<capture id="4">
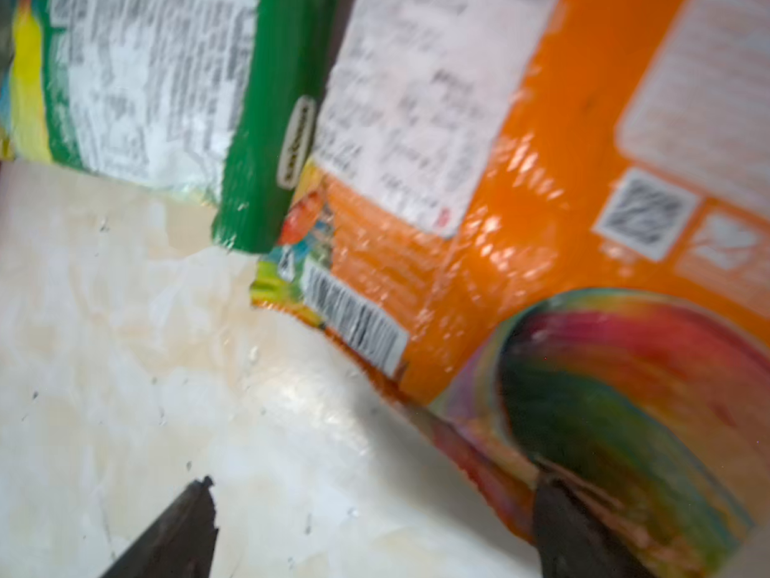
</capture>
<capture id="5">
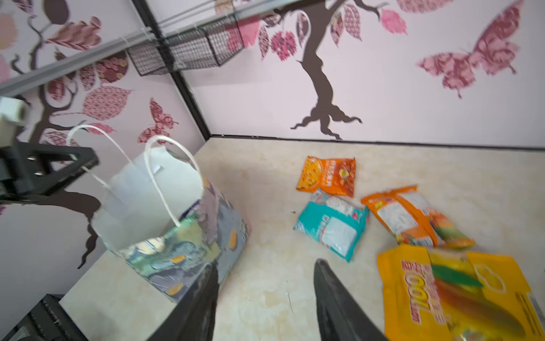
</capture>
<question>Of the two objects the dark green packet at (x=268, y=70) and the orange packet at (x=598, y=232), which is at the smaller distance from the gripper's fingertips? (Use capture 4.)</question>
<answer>the orange packet</answer>
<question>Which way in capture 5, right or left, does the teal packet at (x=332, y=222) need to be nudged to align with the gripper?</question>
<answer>left</answer>
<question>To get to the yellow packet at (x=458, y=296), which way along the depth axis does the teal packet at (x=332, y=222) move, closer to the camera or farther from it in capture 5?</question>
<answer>closer</answer>
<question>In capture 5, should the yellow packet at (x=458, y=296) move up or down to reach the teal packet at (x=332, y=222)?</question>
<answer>up</answer>
